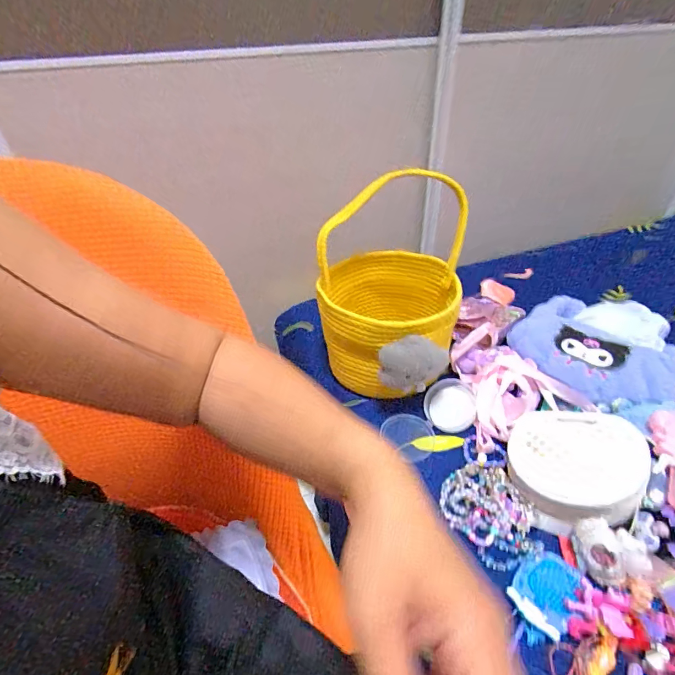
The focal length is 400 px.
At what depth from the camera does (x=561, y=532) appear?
0.456 m

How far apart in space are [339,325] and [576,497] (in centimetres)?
38.4

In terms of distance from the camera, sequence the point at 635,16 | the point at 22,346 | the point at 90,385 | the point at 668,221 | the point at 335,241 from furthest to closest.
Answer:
the point at 335,241
the point at 668,221
the point at 635,16
the point at 90,385
the point at 22,346

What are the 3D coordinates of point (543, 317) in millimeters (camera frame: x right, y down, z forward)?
(374, -35, 706)

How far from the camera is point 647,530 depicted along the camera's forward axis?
1.377 feet

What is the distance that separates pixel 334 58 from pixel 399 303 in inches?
17.10

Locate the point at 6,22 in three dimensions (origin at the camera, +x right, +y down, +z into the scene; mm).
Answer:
(-469, -446, 616)

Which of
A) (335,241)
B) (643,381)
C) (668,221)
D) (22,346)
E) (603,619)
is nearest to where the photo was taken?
(22,346)

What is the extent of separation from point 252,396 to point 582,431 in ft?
1.387

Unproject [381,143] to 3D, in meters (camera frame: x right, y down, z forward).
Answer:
(0.123, -0.522, 1.106)

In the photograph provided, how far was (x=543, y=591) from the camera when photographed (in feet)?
1.363

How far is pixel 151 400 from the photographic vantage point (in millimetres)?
295

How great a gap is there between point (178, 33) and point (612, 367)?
0.796 m

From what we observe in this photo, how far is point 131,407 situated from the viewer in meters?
0.295

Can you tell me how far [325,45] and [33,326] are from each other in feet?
2.135

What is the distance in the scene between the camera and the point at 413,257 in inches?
27.38

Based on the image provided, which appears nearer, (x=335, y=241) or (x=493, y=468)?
(x=493, y=468)

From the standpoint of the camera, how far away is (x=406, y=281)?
72.3 centimetres

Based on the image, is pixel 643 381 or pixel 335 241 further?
pixel 335 241

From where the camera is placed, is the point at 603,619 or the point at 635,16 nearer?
the point at 603,619

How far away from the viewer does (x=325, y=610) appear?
1.423 ft

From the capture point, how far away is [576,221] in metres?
1.470

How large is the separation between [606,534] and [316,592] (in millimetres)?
332
